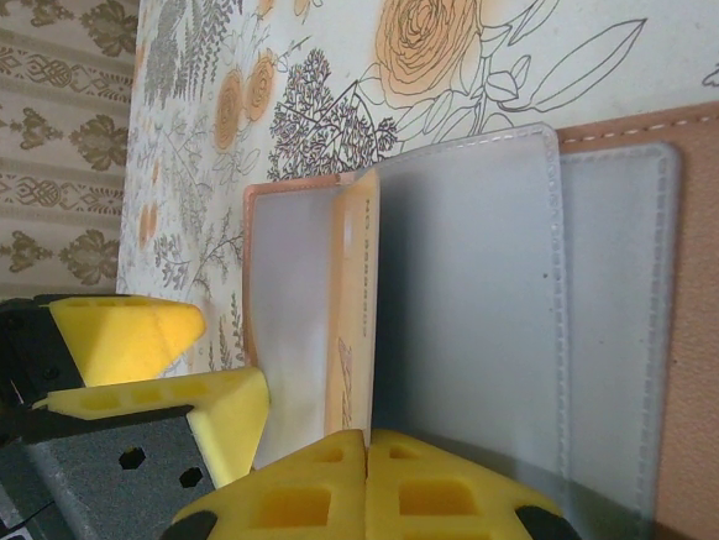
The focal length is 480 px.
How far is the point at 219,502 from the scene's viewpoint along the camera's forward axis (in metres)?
0.065

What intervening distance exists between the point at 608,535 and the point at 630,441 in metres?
0.015

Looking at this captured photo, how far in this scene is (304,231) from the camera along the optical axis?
0.145m

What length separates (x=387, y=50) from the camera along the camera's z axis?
0.413 ft

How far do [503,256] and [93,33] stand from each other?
667 millimetres

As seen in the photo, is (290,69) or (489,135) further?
(290,69)

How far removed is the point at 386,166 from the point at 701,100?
68mm

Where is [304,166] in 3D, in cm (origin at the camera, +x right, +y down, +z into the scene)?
(-1.8, -3.5, 16.2)

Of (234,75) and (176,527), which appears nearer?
(176,527)

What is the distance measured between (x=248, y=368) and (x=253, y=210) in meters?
0.059

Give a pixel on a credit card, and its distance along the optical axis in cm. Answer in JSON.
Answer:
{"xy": [353, 310], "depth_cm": 10.1}

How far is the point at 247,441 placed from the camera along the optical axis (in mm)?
147

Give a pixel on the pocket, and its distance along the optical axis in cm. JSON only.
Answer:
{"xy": [467, 323], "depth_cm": 9.2}

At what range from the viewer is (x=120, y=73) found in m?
0.596

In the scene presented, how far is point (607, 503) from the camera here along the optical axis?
7.0 cm

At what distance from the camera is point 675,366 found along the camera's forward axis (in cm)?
6.4

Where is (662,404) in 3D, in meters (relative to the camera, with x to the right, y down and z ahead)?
(0.041, 0.018, 0.065)

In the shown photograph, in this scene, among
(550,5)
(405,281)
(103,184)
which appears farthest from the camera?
(103,184)

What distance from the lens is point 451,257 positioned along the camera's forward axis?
0.315 feet
